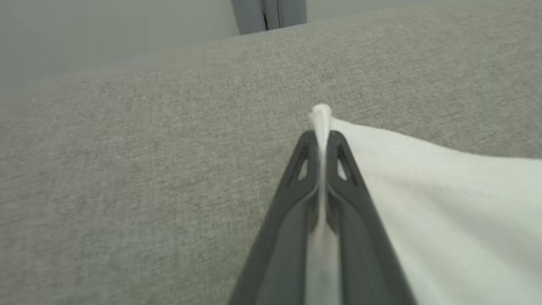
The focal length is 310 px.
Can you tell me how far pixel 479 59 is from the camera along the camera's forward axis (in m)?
0.143

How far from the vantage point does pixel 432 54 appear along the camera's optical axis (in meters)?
0.149

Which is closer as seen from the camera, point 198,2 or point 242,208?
point 242,208

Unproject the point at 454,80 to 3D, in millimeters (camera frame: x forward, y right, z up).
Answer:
(137, 88, 35)

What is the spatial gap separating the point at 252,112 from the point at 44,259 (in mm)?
91

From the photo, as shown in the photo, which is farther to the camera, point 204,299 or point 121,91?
point 121,91

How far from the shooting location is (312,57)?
15.8 cm

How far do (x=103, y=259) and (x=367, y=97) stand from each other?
0.119 metres

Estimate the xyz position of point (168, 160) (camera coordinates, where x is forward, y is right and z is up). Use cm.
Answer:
(13.0, -4.1, -0.3)

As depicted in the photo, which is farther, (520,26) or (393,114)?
(520,26)

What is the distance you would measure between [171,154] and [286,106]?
53mm

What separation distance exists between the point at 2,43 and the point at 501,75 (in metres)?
0.554

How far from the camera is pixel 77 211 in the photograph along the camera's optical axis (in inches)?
4.83

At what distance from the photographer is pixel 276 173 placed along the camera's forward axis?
4.75 inches

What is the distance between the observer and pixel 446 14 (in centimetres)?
16.9

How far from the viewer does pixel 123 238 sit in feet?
0.375

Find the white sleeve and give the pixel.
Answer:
(525,234)

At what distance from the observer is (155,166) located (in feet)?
0.426
